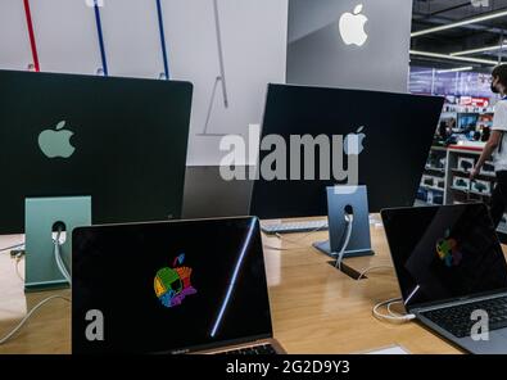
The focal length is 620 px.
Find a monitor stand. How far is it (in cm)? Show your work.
Position in the image: (44, 238)
Edges: (36, 289), (64, 198)
Apparent size = √((64 − 36)² + (289 − 198)²) = 95 px
Real size ≈ 17.9 cm
Depth = focal length × real size / apparent size = 620 × 17.9 / 95 = 116.8 cm
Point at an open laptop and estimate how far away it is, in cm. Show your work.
Position in the image: (172, 289)
Edges: (72, 286), (265, 289)
Apparent size = √((265 − 72)² + (289 − 286)²) = 193 px
Real size ≈ 30.4 cm
Depth = focal length × real size / apparent size = 620 × 30.4 / 193 = 97.7 cm
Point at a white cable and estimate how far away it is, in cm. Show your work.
Position in the image: (345, 240)
Edges: (339, 268), (351, 215)
Apparent size = √((351 − 339)² + (268 − 215)²) = 54 px
Real size ≈ 12.2 cm
Depth = focal length × real size / apparent size = 620 × 12.2 / 54 = 140.1 cm
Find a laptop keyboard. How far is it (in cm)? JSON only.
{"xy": [494, 311], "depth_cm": 109.4}
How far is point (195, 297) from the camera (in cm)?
99.1
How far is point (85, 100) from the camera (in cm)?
110.8
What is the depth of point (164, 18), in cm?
162.8
